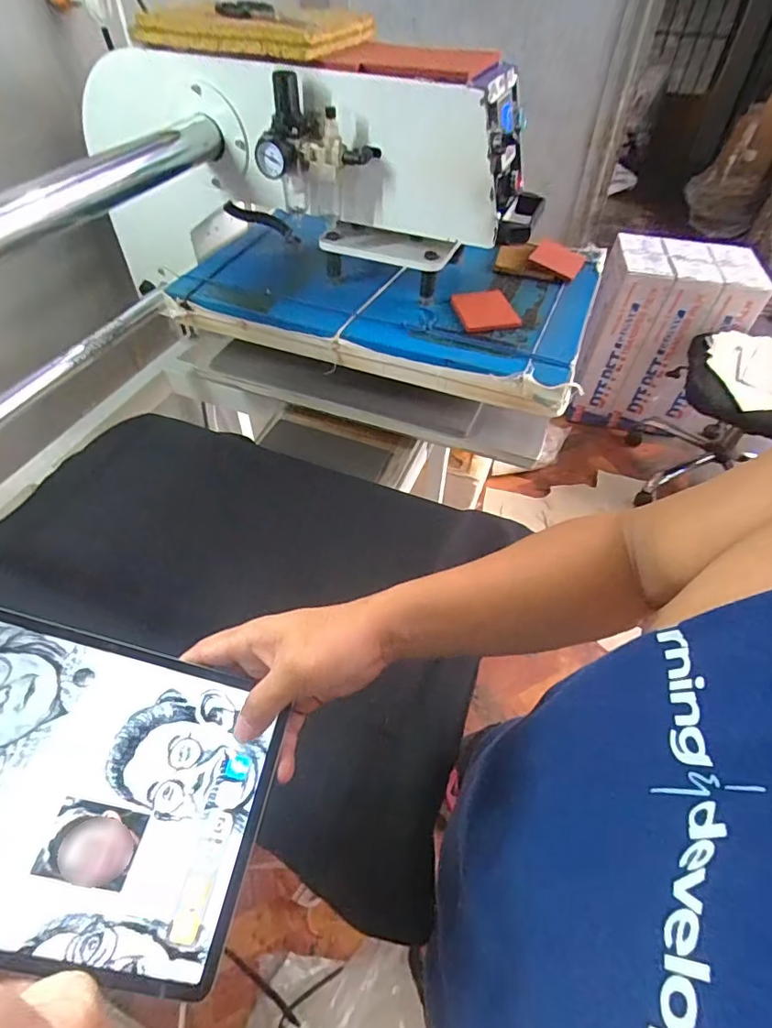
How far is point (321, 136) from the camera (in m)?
0.557
